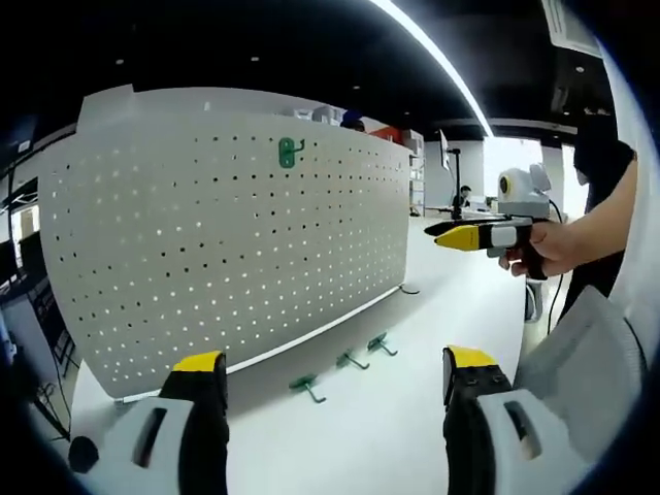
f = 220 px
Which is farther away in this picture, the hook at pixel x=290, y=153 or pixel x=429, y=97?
Pixel x=429, y=97
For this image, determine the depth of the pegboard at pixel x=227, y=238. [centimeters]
25.3 cm
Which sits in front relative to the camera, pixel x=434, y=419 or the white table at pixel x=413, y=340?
Pixel x=434, y=419
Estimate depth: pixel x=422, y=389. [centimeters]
24.7 cm
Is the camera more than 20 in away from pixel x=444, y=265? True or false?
True
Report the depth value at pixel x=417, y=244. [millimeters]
1008 mm
